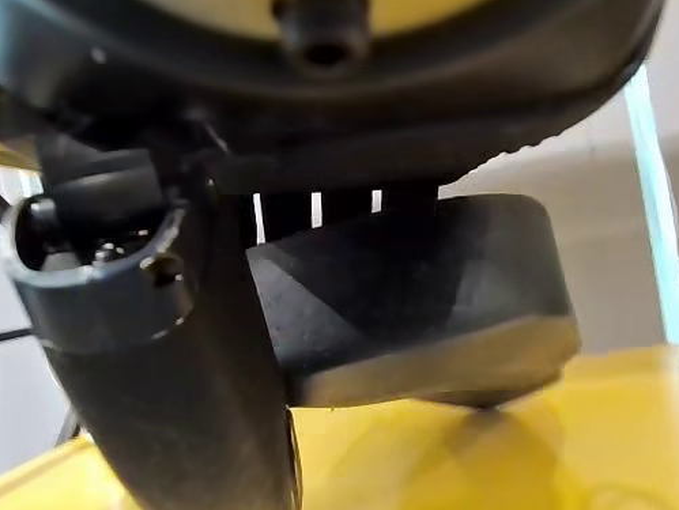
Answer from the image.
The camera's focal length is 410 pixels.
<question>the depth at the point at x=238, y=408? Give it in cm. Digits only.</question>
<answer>6.4</answer>
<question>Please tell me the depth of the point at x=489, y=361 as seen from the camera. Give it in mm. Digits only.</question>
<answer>85</answer>
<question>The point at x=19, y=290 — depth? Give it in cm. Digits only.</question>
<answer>5.0</answer>
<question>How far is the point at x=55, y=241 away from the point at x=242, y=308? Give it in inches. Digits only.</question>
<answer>1.1</answer>
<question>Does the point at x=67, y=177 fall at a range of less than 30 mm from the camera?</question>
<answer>no</answer>
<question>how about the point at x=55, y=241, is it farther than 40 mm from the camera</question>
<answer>yes</answer>
